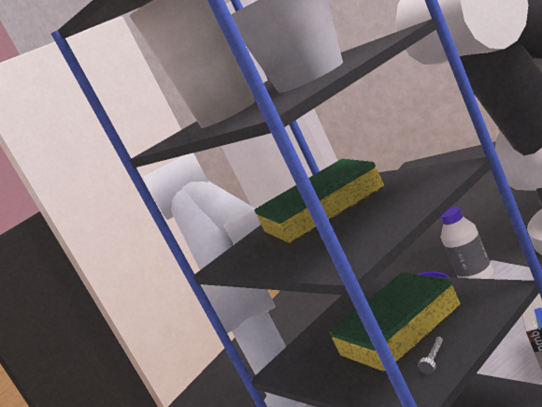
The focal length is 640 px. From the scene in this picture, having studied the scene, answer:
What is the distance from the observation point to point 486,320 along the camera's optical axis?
58.1cm

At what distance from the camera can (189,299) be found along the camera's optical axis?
209.5 cm

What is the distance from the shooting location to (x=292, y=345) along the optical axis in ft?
2.312

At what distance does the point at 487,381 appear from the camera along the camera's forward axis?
713 mm

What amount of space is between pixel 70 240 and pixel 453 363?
4.843ft

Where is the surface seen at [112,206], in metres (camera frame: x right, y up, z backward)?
(-0.482, -0.009, -1.944)

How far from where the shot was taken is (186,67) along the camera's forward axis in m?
0.538

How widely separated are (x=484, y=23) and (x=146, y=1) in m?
0.391

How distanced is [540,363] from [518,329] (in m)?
0.113

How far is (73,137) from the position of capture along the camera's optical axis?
1.885 metres

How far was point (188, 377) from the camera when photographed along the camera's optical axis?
2046 millimetres

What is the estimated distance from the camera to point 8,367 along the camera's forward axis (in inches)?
73.67

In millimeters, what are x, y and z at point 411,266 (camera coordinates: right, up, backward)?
(237, -106, -1076)

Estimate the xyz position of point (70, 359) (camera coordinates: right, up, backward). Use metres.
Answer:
(-0.629, -0.490, -2.009)

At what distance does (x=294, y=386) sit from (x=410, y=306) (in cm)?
13.8

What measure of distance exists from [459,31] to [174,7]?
1.233 ft

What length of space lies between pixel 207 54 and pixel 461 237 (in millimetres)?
523

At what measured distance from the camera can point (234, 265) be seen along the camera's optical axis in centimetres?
61.5
